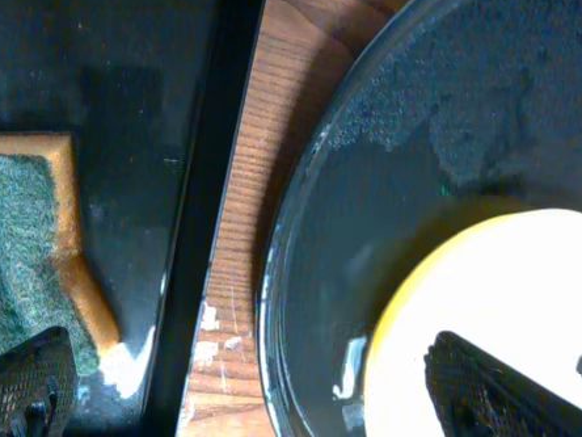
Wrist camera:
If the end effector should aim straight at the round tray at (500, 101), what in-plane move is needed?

right: 0.13 metres; up: 0.02 metres

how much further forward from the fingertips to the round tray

approximately 0.14 metres

